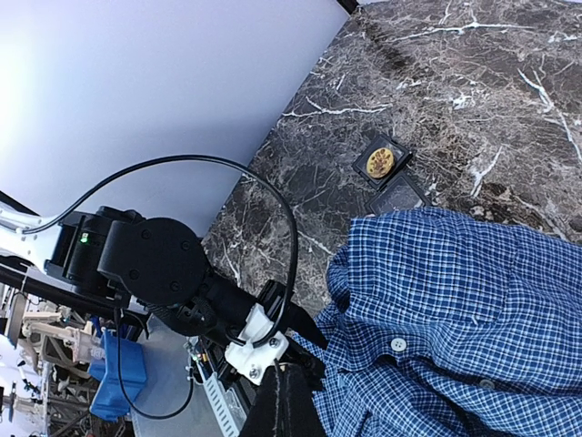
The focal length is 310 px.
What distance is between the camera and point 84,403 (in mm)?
2557

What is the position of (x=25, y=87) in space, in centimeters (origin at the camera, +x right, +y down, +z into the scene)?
(-50.8, -25.8, 43.0)

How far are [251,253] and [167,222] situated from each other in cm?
36.8

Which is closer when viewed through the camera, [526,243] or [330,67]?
[526,243]

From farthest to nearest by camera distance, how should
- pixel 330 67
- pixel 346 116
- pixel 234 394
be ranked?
pixel 330 67
pixel 346 116
pixel 234 394

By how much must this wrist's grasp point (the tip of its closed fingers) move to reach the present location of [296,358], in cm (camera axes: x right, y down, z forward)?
(0.8, 3.5, 8.8)

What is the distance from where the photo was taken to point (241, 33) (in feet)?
1.898

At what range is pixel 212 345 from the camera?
0.525 metres

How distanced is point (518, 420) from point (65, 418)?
13.411ft

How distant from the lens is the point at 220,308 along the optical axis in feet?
0.818

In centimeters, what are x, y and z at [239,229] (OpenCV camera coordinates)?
(-8.5, 2.2, 61.4)

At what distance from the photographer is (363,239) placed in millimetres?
205

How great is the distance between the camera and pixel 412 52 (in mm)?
443

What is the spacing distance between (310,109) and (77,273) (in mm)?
511

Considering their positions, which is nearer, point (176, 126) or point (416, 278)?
point (416, 278)

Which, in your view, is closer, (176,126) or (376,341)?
(376,341)

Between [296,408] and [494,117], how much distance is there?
385 mm

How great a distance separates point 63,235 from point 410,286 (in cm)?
29.3

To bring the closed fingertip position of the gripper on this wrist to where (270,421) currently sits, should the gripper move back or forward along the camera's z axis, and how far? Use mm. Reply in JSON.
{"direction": "back", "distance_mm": 31}

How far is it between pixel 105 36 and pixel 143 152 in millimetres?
257

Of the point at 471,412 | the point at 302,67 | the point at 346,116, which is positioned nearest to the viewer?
the point at 471,412

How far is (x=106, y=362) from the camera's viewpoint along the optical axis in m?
0.625

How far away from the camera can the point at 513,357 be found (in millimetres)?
150

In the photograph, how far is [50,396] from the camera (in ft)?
7.653

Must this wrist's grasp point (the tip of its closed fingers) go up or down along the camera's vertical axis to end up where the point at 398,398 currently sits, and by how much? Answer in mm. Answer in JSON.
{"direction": "down", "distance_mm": 79}

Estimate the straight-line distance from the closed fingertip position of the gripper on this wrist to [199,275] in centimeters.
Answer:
11.0

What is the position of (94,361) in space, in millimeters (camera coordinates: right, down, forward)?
(-494, 374, 655)
